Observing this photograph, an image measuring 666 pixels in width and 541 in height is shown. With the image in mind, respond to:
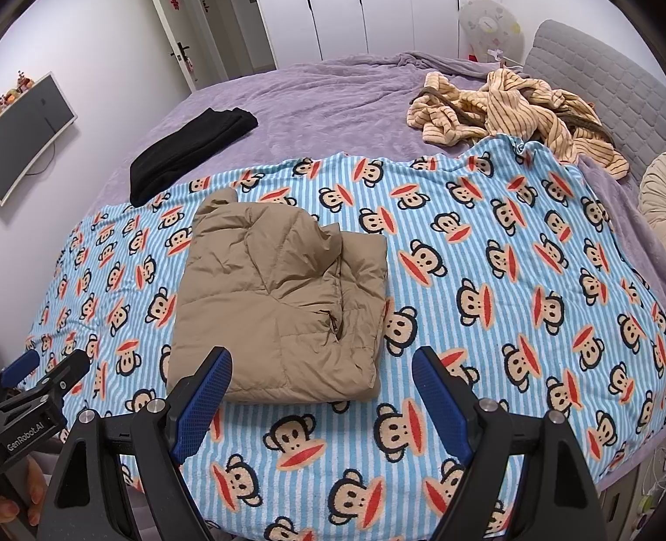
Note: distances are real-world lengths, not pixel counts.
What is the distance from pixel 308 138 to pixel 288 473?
0.758 m

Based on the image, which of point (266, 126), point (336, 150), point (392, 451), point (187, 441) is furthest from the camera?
point (266, 126)

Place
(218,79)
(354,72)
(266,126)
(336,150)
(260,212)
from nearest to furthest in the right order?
1. (260,212)
2. (336,150)
3. (266,126)
4. (354,72)
5. (218,79)

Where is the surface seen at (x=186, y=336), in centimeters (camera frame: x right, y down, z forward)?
(-18.4, 8.2, 29.6)

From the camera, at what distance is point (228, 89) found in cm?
109.7

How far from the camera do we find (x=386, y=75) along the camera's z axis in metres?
0.920

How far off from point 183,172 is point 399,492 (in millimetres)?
900

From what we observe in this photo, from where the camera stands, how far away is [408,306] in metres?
0.401

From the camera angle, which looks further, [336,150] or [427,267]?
[336,150]

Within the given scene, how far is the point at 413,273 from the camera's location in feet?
1.415

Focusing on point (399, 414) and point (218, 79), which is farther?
point (218, 79)

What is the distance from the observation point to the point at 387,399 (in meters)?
0.321

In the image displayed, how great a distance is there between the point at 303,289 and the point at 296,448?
20.8cm

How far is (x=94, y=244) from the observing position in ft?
1.865

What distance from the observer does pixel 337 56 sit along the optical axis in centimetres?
163.4

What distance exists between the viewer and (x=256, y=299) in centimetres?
31.0

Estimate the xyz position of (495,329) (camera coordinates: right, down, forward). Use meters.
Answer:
(0.254, 0.089, 0.358)

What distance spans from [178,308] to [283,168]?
0.413 m

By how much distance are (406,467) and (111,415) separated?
1.616ft

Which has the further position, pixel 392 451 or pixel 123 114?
pixel 123 114

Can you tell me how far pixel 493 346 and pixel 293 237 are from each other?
333 mm

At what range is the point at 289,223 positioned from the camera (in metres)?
0.351

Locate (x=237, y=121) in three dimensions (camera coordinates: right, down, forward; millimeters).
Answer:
(-294, -472, 716)
